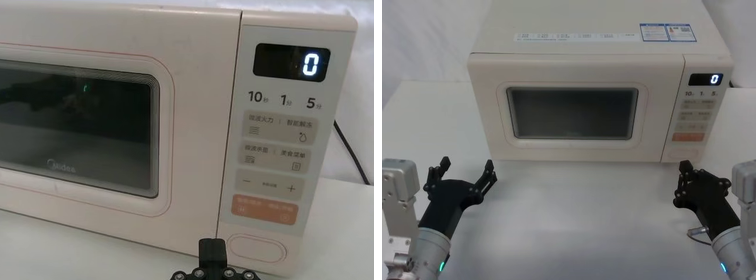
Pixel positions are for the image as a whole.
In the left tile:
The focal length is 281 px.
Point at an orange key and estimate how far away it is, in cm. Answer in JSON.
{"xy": [264, 210], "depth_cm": 25.6}
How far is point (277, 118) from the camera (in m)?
0.222
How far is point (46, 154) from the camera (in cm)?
30.6
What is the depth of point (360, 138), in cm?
48.5
